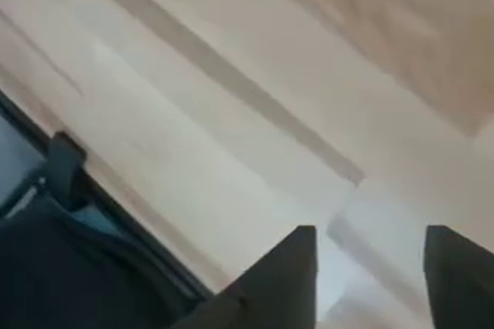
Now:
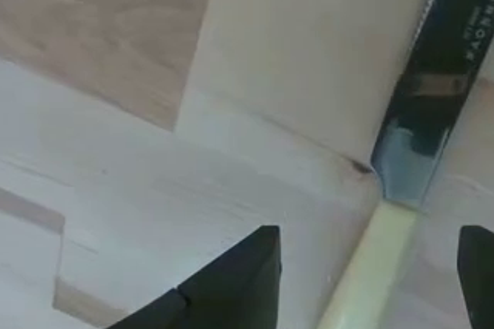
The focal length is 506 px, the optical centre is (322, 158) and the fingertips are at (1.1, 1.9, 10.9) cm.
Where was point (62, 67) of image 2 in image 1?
[409, 75]
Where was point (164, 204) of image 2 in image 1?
[444, 186]
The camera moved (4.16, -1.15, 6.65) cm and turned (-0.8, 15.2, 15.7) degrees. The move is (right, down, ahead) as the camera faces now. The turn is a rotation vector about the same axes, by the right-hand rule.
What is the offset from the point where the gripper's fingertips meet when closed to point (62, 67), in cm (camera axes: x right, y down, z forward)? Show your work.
Match in image 1: (409, 75)
Lens distortion: small
With the camera's turn undone = (409, 75) rotated by (0.8, -15.2, -15.7) degrees = (249, 66)
Disparity in x = 249 − 62 = 187 px
Pixels from centre = 249 − 322 = -73 px
Depth = (focal length × move right − pixels from centre × move ahead) / disparity = (506 × 4.16 − (-73) × 6.65) / 187 = (2104.96 − (-485.45)) / 187 = 2590.41 / 187 = 13.9 cm
Right of the camera = (x − centre x) × depth / focal length = (62 − 322) × 13.9 / 506 = -7.1 cm
Down from the camera = (y − centre y) × depth / focal length = (67 − 158) × 13.9 / 506 = -2.5 cm
From the fingertips = (right, down, depth) − fingertips = (-7.1, -2.5, 13.9) − (1.1, 1.9, 10.9) = (-8.2, -4.4, 3.0) cm
Between the fingers? no
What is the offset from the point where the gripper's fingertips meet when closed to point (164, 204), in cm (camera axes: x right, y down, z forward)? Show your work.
Match in image 1: (444, 186)
Lens distortion: small
With the camera's turn undone = (444, 186) rotated by (0.8, -15.2, -15.7) degrees = (311, 163)
Disparity in x = 311 − 164 = 147 px
Pixels from centre = 311 − 322 = -11 px
Depth = (focal length × move right − pixels from centre × move ahead) / disparity = (506 × 4.16 − (-11) × 6.65) / 147 = (2104.96 − (-73.15)) / 147 = 2178.11 / 147 = 14.8 cm
Right of the camera = (x − centre x) × depth / focal length = (164 − 322) × 14.8 / 506 = -4.6 cm
Down from the camera = (y − centre y) × depth / focal length = (204 − 158) × 14.8 / 506 = 1.3 cm
From the fingertips = (right, down, depth) − fingertips = (-4.6, 1.3, 14.8) − (1.1, 1.9, 10.9) = (-5.7, -0.6, 3.9) cm
Between the fingers? no
